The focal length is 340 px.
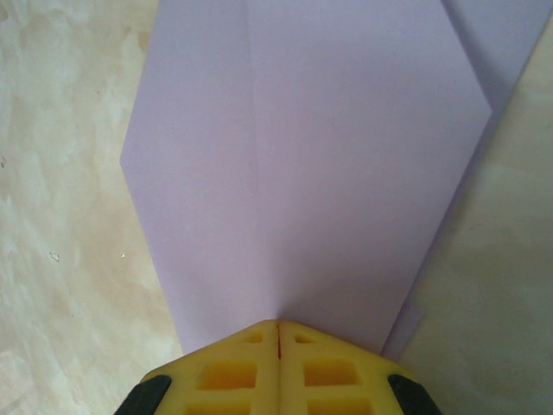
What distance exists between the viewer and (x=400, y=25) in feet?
0.226

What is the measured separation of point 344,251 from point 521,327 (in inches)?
1.49

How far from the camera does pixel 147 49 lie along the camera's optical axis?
0.351 ft

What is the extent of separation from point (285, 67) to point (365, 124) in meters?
0.025

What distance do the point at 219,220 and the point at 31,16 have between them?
122 mm

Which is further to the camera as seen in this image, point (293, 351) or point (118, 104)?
point (118, 104)

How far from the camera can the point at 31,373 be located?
6.88 inches

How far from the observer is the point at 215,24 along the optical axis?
0.304 feet

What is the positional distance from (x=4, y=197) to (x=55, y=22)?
91 mm

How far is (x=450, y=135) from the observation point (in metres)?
0.067

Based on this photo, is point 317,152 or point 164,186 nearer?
point 317,152

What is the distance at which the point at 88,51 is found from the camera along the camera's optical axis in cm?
12.2

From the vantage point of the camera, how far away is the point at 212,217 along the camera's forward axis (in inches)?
3.99

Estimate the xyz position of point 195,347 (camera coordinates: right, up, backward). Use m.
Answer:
(-0.027, -0.045, -0.112)

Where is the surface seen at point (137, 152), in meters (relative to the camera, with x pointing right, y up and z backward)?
(-0.047, 0.020, -0.115)

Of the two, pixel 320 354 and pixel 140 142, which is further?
pixel 140 142

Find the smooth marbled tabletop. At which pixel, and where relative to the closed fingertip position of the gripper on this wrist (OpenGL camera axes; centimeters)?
[60, 259], offset (-9.5, 1.4, -5.4)

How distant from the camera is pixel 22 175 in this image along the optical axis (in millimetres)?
156
